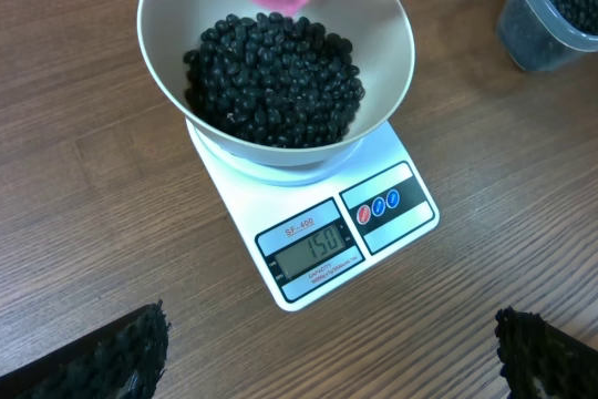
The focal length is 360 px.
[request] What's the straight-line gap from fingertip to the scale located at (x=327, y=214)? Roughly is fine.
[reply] roughly 18 cm
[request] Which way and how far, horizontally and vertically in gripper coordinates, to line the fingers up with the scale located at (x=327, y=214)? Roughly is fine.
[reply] 1 cm to the left and 6 cm down
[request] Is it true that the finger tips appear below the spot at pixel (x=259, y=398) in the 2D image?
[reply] no
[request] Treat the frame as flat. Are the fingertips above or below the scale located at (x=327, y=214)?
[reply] below
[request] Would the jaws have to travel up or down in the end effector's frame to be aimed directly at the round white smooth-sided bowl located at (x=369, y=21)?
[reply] up
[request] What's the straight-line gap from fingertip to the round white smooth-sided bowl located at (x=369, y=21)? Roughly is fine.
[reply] roughly 24 cm
